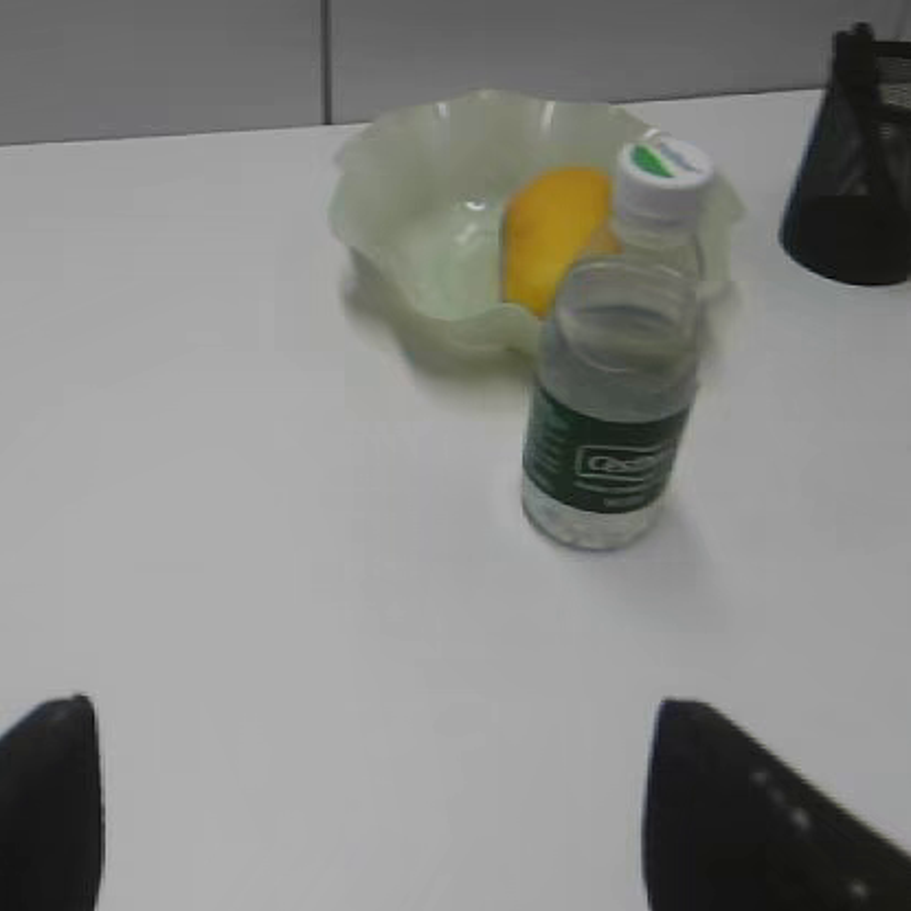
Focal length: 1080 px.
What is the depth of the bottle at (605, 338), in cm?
38.1
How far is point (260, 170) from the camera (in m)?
0.666
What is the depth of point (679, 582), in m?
0.446
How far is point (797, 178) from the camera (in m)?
0.598
